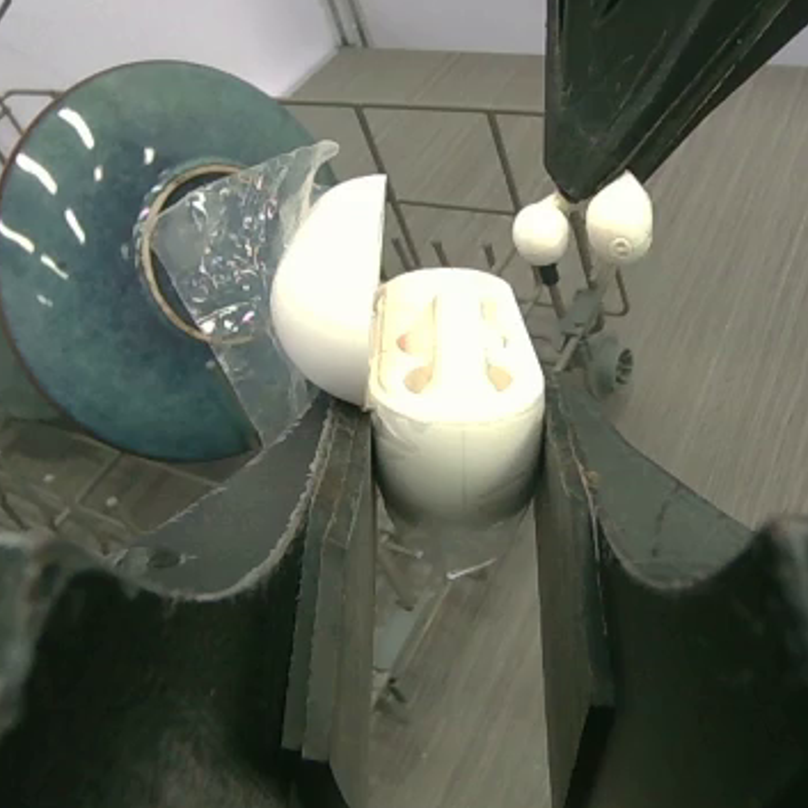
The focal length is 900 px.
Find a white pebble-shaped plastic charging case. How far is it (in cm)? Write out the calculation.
Location: (456, 399)
Opposite edges: (369, 397), (543, 397)
Apparent size = 543 − 369 = 174 px
Physical size ≈ 2.3 cm
Depth = focal length × physical size / apparent size = 900 × 2.3 / 174 = 11.9 cm
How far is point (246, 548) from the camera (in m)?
0.075
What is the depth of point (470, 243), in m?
0.646
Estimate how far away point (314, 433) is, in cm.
10.8
